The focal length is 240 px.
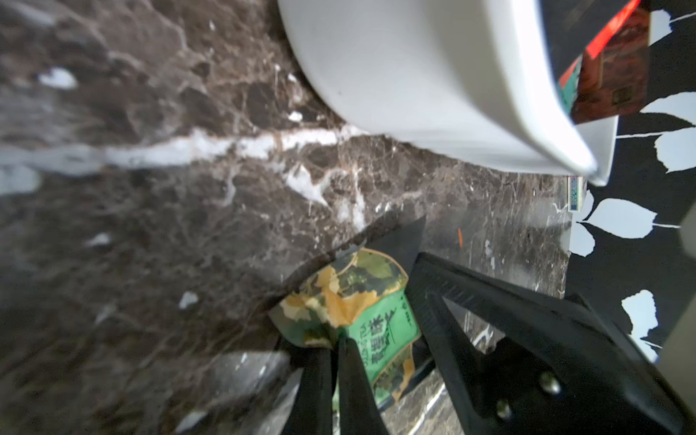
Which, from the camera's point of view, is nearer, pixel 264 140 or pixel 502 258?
pixel 264 140

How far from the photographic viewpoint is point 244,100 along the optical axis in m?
0.071

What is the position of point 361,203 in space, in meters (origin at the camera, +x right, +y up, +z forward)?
(0.008, 0.003, 0.106)

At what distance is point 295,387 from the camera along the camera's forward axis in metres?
0.091

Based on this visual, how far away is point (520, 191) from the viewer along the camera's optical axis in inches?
10.20

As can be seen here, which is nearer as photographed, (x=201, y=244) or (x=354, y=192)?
(x=201, y=244)

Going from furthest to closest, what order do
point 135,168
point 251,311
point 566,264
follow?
point 566,264
point 251,311
point 135,168

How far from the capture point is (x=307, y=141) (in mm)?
86

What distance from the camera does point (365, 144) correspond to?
0.105 metres

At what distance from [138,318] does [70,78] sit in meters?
0.051

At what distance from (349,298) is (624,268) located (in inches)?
28.32

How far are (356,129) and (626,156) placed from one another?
2.357ft

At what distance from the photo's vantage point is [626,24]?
0.436ft

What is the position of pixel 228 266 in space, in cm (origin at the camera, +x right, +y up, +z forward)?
(-3.3, -1.5, 7.2)

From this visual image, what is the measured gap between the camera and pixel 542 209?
1.082 ft

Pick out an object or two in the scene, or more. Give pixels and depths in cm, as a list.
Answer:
- crumpled green foil (350,309): 8.9 cm

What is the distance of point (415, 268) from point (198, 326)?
0.084 metres

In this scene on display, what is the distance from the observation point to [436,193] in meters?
0.147
